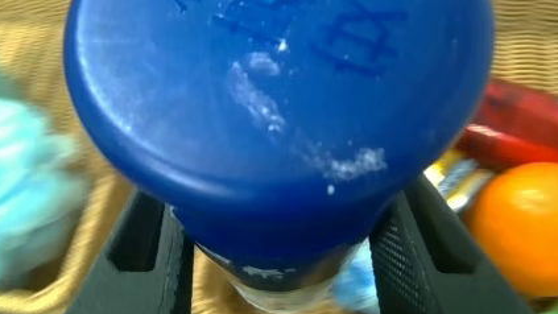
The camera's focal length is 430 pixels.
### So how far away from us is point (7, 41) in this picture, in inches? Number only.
16.9

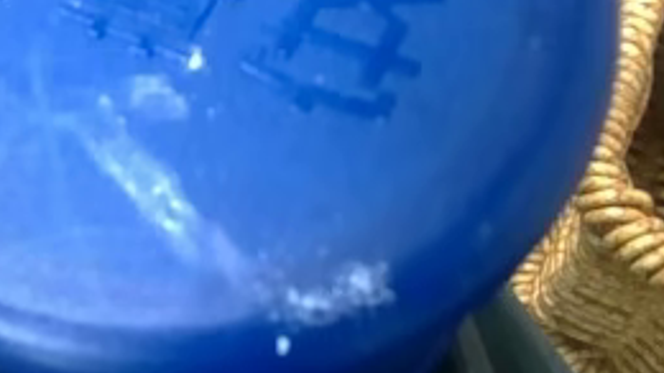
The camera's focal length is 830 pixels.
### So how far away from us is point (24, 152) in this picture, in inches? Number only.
1.9

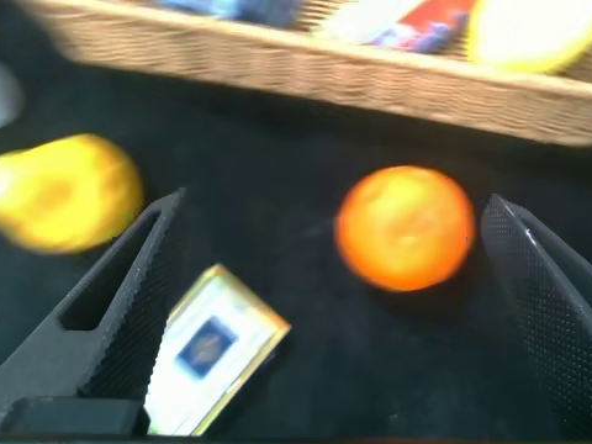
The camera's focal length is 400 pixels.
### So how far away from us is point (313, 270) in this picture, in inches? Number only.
10.4

